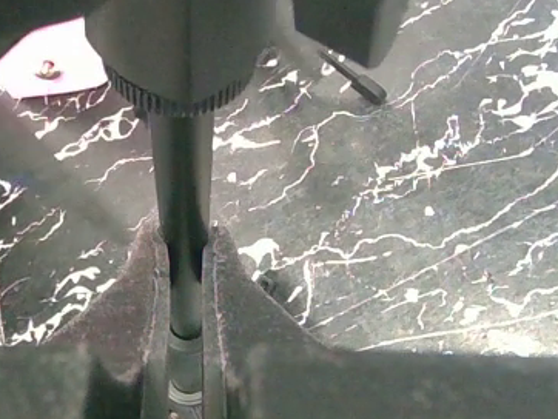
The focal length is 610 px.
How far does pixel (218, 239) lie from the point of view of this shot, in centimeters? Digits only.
13.1
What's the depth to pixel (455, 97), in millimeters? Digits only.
377
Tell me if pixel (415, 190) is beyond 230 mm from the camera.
yes
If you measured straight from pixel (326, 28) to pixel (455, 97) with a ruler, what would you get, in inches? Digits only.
12.9
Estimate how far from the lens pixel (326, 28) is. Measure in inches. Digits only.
2.7
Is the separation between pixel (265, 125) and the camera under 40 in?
yes
